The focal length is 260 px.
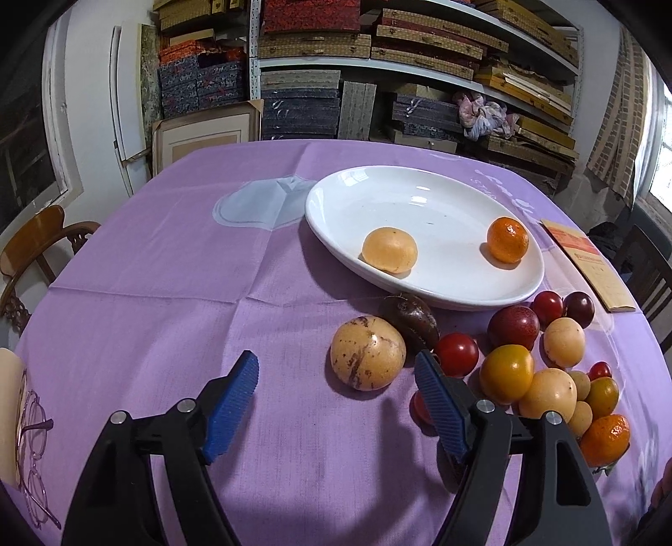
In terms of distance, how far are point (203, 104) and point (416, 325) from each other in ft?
5.027

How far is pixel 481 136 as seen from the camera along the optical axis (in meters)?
1.009

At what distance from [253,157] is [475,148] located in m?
1.206

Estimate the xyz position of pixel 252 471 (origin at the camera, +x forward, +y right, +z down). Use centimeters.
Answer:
(10.6, -4.5, 9.7)

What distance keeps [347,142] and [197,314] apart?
54.2cm

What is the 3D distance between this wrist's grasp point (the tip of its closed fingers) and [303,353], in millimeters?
39

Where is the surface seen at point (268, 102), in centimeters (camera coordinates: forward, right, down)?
(101.4, -34.3, -91.2)

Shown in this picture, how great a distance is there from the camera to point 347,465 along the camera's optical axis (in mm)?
113

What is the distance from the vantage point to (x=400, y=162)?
0.462 metres

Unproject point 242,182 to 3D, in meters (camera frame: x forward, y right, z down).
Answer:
(0.360, -0.148, -0.161)

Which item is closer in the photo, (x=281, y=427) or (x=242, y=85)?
(x=281, y=427)

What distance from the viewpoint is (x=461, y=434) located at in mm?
64

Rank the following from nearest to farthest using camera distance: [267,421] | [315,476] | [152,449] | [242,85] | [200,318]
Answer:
[152,449], [315,476], [267,421], [200,318], [242,85]

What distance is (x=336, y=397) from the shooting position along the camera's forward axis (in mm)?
142

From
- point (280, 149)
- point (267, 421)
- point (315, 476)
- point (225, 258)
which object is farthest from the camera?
point (280, 149)

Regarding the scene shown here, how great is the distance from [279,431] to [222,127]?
1.325m

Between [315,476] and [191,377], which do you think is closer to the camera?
[315,476]

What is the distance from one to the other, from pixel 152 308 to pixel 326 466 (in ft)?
0.595

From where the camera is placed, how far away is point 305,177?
0.371 metres

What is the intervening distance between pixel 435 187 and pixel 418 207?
0.055 meters

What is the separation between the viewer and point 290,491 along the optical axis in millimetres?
100

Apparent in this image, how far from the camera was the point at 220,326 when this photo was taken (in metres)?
0.172

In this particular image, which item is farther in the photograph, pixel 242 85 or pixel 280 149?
pixel 242 85

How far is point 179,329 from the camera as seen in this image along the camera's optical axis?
16.7 centimetres

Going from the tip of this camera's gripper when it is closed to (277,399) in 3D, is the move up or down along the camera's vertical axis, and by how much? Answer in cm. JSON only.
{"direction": "down", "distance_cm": 3.1}

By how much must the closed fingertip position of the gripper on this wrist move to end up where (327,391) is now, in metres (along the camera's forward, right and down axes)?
(0.014, -0.006, 0.027)

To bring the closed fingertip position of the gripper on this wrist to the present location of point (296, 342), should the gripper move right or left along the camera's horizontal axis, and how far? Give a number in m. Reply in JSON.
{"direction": "left", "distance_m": 0.027}
